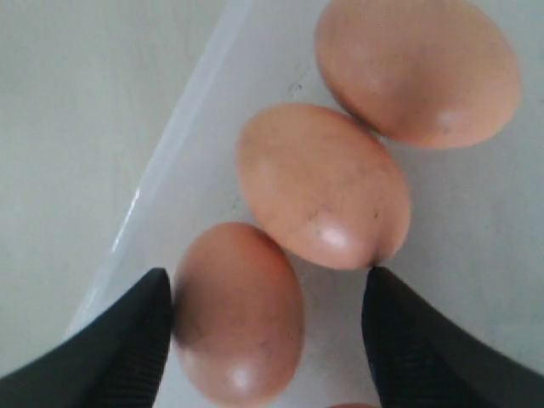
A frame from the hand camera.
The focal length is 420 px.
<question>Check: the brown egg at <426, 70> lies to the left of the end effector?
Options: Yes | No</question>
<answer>No</answer>
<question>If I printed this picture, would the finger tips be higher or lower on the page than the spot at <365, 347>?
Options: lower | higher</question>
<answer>higher</answer>
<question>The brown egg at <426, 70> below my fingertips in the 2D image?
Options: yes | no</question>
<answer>no</answer>
